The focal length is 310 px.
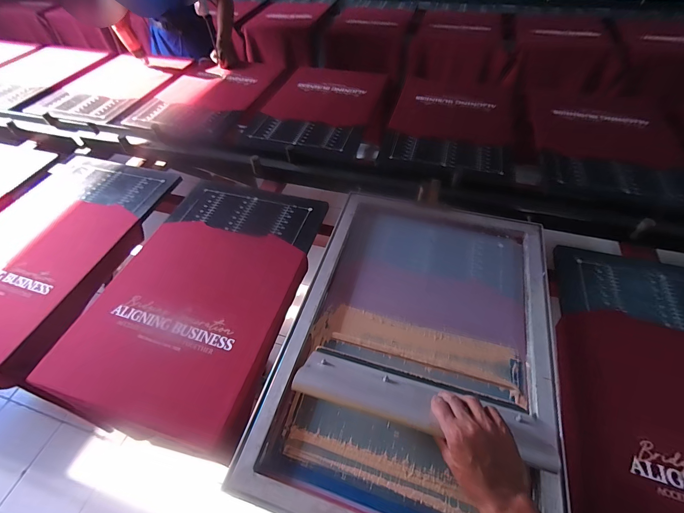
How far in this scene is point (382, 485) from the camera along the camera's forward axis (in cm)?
46.4

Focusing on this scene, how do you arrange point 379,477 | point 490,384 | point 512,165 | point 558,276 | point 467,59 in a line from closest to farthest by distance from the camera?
point 379,477
point 490,384
point 558,276
point 512,165
point 467,59

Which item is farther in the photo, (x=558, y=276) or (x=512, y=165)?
(x=512, y=165)

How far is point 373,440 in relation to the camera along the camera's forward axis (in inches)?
19.70

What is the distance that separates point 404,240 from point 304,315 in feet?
0.99

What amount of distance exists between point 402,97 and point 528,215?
0.67 meters

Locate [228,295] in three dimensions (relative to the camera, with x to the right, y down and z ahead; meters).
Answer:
(-0.243, 0.084, 0.668)

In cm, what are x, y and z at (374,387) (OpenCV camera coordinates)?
(5.1, 20.1, 48.0)

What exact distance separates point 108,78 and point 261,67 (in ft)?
2.40

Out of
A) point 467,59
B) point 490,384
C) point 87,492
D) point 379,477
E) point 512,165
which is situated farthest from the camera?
point 467,59

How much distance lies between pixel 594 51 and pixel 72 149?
2083 millimetres

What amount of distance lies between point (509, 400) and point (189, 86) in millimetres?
1478

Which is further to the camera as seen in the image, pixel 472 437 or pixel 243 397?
pixel 243 397

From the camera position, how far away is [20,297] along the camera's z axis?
27.03 inches

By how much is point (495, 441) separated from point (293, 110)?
44.98 inches

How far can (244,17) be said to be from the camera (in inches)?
71.40

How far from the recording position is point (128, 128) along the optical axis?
3.714 feet

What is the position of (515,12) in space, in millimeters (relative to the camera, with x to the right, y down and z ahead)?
(804, -1128, 1445)

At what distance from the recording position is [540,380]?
0.52 meters

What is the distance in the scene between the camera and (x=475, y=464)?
1.188 ft

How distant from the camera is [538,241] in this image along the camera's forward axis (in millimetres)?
687

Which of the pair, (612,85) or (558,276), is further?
(612,85)

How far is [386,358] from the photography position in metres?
0.58
